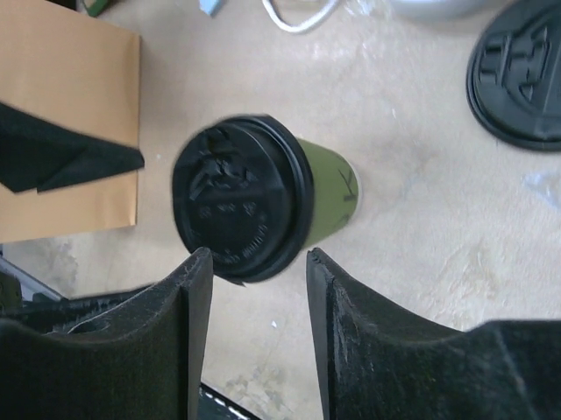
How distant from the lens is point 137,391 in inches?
2.34

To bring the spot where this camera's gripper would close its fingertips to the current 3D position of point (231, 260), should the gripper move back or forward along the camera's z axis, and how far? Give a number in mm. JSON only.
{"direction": "forward", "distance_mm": 49}

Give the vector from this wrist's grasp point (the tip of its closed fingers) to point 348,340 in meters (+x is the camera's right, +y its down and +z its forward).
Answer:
(0.022, 0.009, -0.072)

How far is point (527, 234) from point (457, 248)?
0.04 meters

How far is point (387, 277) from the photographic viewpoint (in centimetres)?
27.7

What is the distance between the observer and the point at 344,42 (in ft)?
0.92

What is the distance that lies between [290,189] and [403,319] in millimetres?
108

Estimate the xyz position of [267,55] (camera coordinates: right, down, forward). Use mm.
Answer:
(-11, -128, 317)

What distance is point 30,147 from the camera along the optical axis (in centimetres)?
17.8

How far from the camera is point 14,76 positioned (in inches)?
11.94

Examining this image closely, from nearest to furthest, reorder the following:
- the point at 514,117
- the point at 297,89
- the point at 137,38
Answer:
1. the point at 514,117
2. the point at 297,89
3. the point at 137,38

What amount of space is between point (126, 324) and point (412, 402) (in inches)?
2.10

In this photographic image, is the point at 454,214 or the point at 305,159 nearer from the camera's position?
the point at 305,159

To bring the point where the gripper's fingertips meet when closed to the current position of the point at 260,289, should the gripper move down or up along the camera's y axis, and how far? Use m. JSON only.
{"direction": "down", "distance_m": 0.053}

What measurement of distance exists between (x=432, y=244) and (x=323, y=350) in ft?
0.57

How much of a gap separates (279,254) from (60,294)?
0.49 metres

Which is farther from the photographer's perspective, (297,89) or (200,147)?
(297,89)

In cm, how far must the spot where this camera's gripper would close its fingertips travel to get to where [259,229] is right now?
4.0

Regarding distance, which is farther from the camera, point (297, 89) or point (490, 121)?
point (297, 89)

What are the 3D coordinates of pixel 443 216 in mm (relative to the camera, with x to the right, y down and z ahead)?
(106, 4, 253)

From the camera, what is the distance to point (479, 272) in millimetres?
244

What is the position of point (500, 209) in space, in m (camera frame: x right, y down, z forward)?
(0.133, 0.000, 0.236)

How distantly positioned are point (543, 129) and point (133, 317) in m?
0.22

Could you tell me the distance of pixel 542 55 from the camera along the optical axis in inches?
8.15

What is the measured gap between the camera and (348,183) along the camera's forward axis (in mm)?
252

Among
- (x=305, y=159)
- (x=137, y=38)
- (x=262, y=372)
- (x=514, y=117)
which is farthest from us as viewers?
(x=137, y=38)

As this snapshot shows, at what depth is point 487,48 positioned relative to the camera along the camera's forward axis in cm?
21.6
